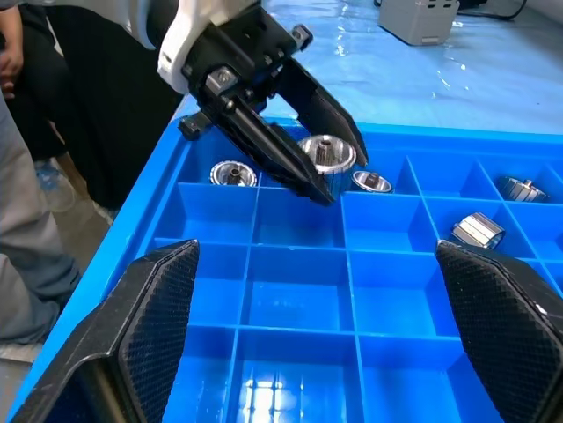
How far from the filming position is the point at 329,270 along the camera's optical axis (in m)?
0.20

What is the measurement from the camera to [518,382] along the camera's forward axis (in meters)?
0.07

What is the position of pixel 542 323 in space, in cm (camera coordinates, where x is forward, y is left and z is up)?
(6.2, -4.7, -1.9)

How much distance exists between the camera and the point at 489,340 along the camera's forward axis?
77mm

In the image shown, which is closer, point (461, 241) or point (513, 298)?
point (513, 298)

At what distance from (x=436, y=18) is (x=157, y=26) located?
1.715ft

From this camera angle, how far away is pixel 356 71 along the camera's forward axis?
472 mm

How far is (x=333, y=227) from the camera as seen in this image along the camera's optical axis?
23.4 centimetres

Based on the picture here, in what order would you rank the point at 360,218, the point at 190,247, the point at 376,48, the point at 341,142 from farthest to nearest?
the point at 376,48 → the point at 360,218 → the point at 341,142 → the point at 190,247

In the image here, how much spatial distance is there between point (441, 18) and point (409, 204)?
1.572 feet

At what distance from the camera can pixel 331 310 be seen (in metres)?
0.20

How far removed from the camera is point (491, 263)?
77 mm

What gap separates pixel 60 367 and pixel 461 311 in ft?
0.29

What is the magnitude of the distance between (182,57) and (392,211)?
156 millimetres

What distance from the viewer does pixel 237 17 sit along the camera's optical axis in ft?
0.57

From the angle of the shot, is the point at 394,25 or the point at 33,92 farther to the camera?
the point at 33,92

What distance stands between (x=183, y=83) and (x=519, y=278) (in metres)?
0.17

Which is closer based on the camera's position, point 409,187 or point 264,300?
point 264,300

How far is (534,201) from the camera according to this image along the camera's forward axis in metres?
0.24

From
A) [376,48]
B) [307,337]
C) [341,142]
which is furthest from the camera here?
[376,48]

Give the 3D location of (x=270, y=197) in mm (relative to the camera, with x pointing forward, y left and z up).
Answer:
(226, 5, 11)

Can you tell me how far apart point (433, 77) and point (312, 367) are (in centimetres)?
44.0

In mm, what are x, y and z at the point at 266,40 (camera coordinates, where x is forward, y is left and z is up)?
(179, 6, 91)
